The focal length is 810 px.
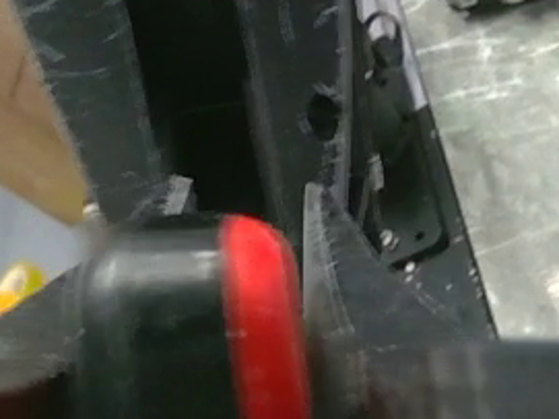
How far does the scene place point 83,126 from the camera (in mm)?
164

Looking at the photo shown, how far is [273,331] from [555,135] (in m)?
0.45

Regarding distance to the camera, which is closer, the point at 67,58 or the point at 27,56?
the point at 67,58

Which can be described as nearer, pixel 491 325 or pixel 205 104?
pixel 205 104

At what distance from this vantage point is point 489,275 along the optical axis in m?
0.48

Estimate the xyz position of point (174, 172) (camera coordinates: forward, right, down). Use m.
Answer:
(0.171, -0.022, -0.008)

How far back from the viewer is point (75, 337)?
0.08 m

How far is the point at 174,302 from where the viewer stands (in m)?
0.08

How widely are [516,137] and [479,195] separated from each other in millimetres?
45

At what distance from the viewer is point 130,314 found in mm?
80

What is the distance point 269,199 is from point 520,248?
340 mm

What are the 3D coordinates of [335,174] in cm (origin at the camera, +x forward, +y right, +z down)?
(17.0, 1.2, -0.7)

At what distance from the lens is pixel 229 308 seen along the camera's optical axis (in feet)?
0.27

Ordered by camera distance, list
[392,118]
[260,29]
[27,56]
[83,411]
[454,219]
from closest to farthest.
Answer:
[83,411] → [260,29] → [454,219] → [392,118] → [27,56]

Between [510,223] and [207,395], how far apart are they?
17.18 inches

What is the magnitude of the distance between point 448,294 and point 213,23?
1.188 ft

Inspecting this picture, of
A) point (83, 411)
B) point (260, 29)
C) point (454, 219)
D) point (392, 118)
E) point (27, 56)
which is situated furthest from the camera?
point (27, 56)

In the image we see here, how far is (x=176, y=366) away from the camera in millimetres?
81

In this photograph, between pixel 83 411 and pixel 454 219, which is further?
pixel 454 219

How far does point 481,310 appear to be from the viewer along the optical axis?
1.560ft

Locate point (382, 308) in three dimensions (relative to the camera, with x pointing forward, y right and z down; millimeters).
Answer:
(92, 11, 11)

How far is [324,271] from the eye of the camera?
106 millimetres
